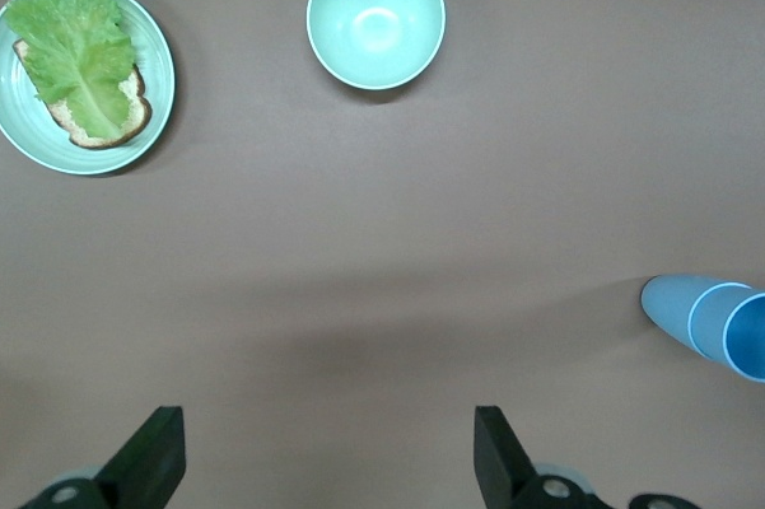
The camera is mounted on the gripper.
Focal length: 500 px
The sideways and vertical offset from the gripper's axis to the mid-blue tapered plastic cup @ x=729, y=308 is 34cm right and 3cm down.
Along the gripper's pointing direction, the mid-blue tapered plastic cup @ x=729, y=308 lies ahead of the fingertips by 27cm.
